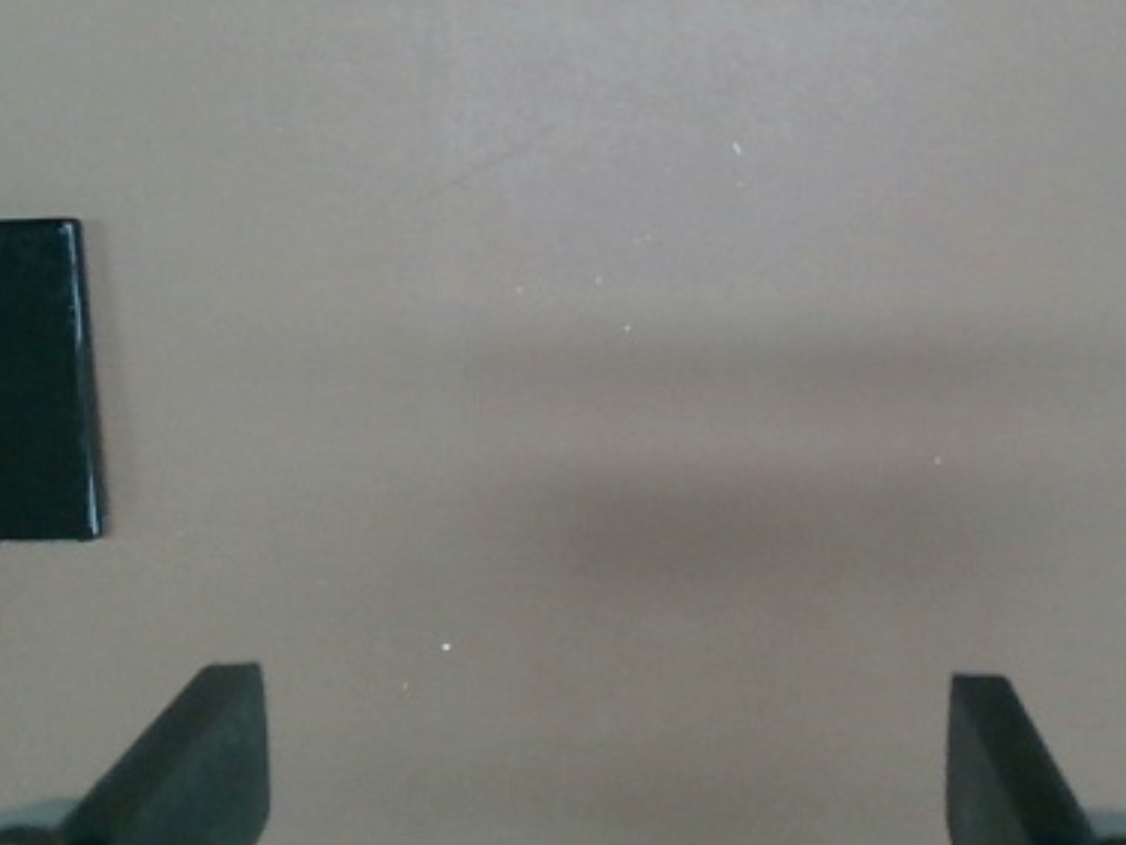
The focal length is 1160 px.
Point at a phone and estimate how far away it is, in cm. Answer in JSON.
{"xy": [16, 379], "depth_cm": 55.4}
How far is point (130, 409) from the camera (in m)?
0.56
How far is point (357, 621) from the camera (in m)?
0.57
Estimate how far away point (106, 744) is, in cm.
57.8
